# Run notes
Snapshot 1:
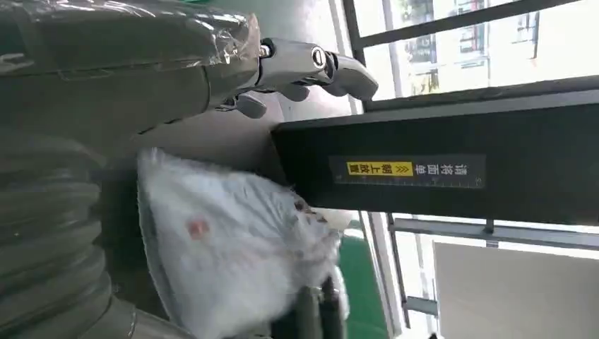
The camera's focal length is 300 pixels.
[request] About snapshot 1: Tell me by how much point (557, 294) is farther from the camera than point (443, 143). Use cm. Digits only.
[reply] 191.9
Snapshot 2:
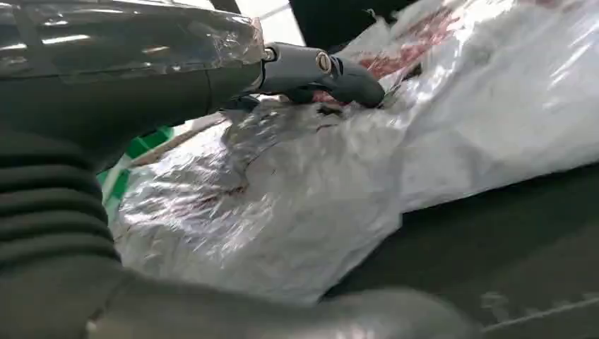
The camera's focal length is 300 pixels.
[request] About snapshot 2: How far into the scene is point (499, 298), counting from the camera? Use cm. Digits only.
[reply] 10.7
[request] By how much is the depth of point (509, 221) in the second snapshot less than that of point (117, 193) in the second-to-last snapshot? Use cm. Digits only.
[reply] 14.8
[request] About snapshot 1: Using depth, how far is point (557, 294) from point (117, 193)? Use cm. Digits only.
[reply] 303.3
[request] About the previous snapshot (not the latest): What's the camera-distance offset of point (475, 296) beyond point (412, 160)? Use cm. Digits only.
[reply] 224.2
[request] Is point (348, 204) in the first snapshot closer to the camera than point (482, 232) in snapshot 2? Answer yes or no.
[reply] no
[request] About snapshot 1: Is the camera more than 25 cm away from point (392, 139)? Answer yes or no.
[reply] yes
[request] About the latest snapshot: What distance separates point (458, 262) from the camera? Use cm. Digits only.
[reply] 12.1
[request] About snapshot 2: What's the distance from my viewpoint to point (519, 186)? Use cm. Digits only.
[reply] 13.9
